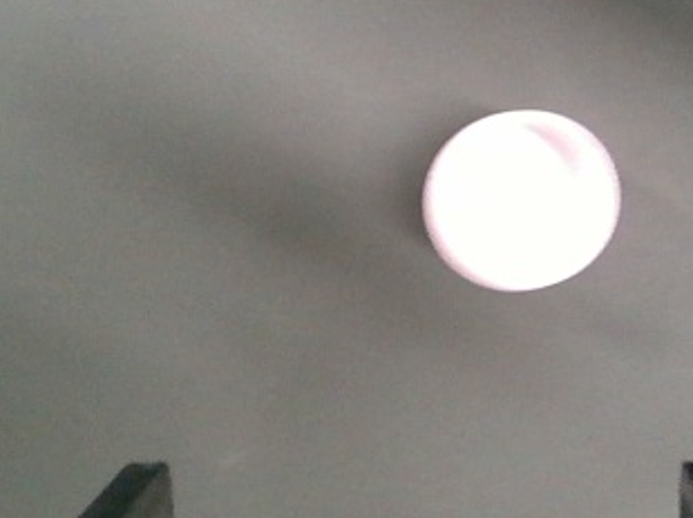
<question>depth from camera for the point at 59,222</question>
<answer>0.489 m</answer>
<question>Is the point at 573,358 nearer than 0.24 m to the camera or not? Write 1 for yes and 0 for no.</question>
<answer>0</answer>
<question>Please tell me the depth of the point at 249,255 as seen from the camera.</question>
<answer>0.473 m</answer>
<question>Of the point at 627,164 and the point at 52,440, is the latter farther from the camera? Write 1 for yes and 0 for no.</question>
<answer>1</answer>
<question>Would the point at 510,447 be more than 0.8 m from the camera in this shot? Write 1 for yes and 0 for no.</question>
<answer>0</answer>
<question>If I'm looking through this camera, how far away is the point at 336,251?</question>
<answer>0.463 m</answer>
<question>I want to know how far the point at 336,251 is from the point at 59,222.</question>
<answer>0.151 m</answer>
